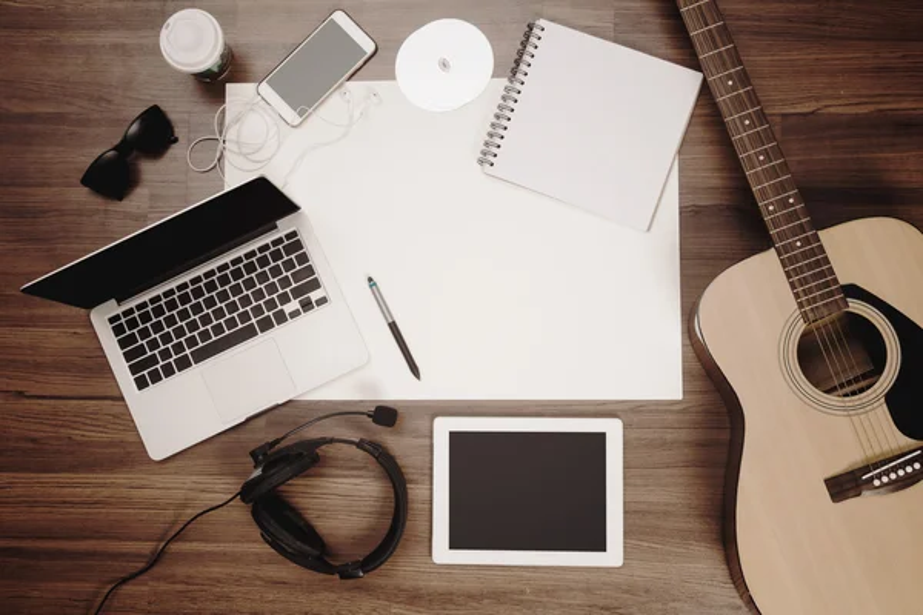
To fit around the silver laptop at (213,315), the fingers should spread 0.9 feet.
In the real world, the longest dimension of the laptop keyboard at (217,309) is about 0.8 feet.
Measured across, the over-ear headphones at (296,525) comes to 0.6 feet.
